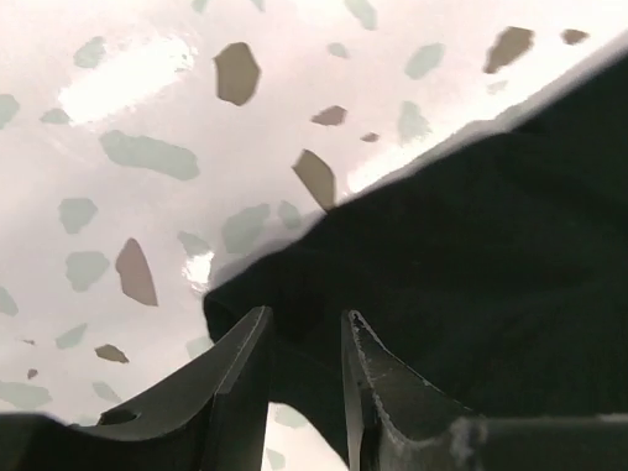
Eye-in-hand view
Operator: Which of the surface at (568, 115) and the surface at (282, 370) is the camera farther from?
A: the surface at (568, 115)
B: the surface at (282, 370)
Robot: B
Operator: Which of the surface at (538, 99) and the surface at (501, 402) is the camera farther from?
A: the surface at (538, 99)
B: the surface at (501, 402)
Robot: B
Operator: Say the depth of the surface at (547, 71).
A: 10 centimetres
B: 16 centimetres
C: 26 centimetres
D: 7 centimetres
Robot: B
Operator: How far off is the surface at (132, 233) from whoever took this picture?
A: 64 centimetres
B: 9 centimetres
C: 33 centimetres
D: 17 centimetres
Robot: D
Operator: What's the depth to the surface at (365, 156)?
A: 32 centimetres
B: 61 centimetres
C: 17 centimetres
D: 116 centimetres
Robot: C
